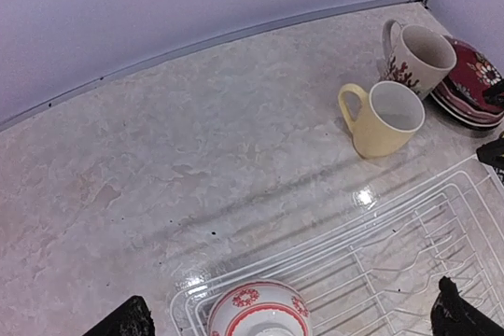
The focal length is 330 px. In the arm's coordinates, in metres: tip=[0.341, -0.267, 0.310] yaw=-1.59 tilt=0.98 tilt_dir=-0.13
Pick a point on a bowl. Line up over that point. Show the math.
Bowl: at (259, 330)
Where the gripper would land: (255, 321)
Offset right in the picture ≈ 0.004 m
Offset up in the picture ≈ -0.009 m
Picture right, in the arm's axes = (cos(yaw), sin(yaw)) = (cos(-1.59), sin(-1.59)) = (-0.019, -1.000)
Picture up, in the arm's axes = (-sin(yaw), cos(yaw)) = (1.000, -0.019)
Move = offset right · picture right + offset up · picture up = 0.004 · (-0.019, -1.000) + (-0.009) · (1.000, -0.019) = (-0.009, -0.004) m
New position = tip + move = (0.341, -0.267) + (-0.009, -0.004) = (0.332, -0.271) m
Length of the move = √((-0.009)² + (-0.004)²) = 0.010 m
Lined up to begin with (within 0.02 m)? 0.010 < 0.02, so yes
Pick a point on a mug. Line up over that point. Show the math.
Mug: at (390, 95)
Where the gripper would land: (255, 321)
Offset right in the picture ≈ 0.178 m
Offset up in the picture ≈ 0.276 m
Picture right, in the arm's axes = (cos(yaw), sin(yaw)) = (cos(-1.59), sin(-1.59)) = (-0.019, -1.000)
Picture up, in the arm's axes = (-sin(yaw), cos(yaw)) = (1.000, -0.019)
Move = offset right · picture right + offset up · picture up = 0.178 · (-0.019, -1.000) + 0.276 · (1.000, -0.019) = (0.273, -0.183) m
New position = tip + move = (0.341, -0.267) + (0.273, -0.183) = (0.614, -0.450) m
Length of the move = √(0.273² + (-0.183)²) = 0.329 m
Lined up to begin with (within 0.02 m)? 0.329 ≥ 0.02, so no
